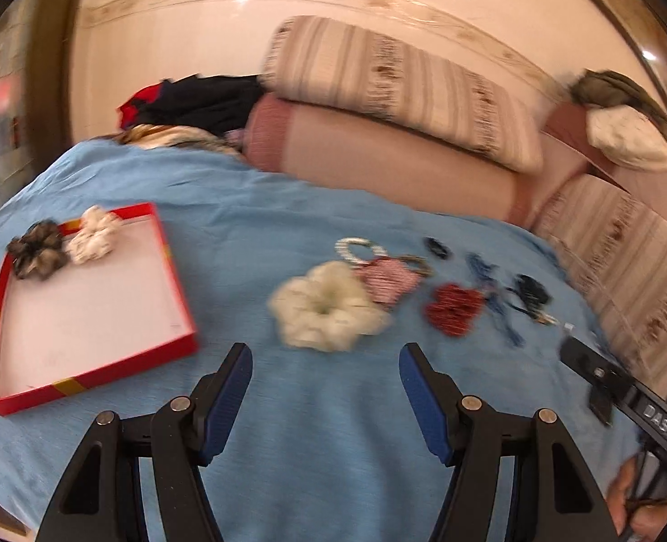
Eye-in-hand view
the spot at pixel (271,506) distance from lens: 148 millimeters.
farther one between the spot at pixel (162,158) and the spot at pixel (220,382): The spot at pixel (162,158).
the spot at pixel (122,257) or the spot at pixel (466,147) farther away: The spot at pixel (466,147).
the spot at pixel (199,176) z distance from camera: 486 millimeters.
viewer distance to the spot at pixel (211,221): 388 millimeters.
Euclidean distance the spot at pixel (162,158) to the spot at pixel (211,221): 268 millimeters.
